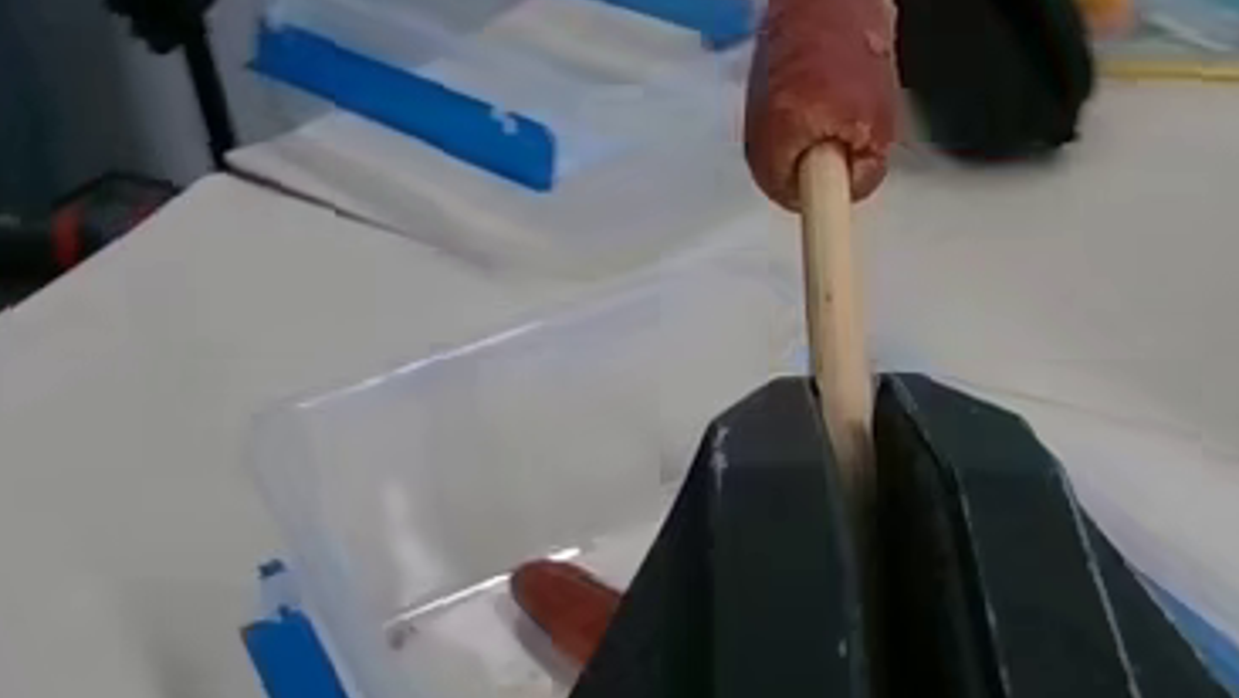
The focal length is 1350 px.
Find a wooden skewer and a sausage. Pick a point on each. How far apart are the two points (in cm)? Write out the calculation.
Wooden skewer: pixel (824, 177), depth ≈ 11.7 cm
Sausage: pixel (824, 49), depth ≈ 12.9 cm
Offset in the image plane ≈ 1.4 cm
Depth offset = 12.9 − 11.7 = 1.2 cm
Straight-line distance = √(offset in the image plane² + depth offset²) = √(1.4² + 1.2²) = 1.8 cm
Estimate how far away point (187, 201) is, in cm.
48.1
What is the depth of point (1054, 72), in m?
0.518
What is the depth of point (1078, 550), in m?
0.071
